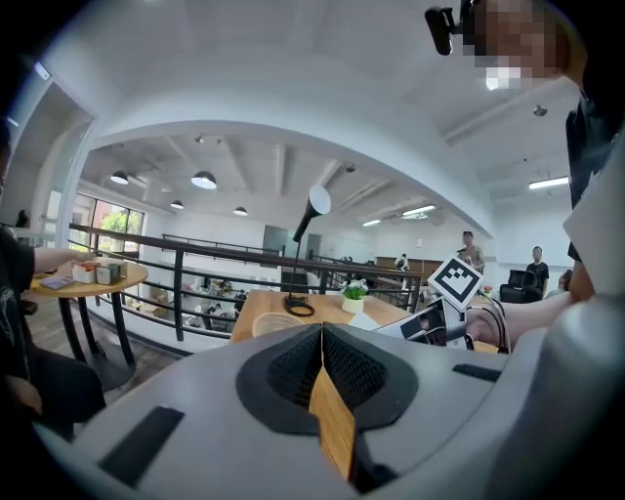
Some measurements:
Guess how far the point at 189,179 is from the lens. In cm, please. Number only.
435.5
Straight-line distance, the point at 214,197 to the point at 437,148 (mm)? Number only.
7169
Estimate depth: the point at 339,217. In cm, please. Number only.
656.2
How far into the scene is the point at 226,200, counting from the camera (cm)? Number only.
533.4
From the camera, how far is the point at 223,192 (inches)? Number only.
207.8
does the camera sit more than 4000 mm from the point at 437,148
nope
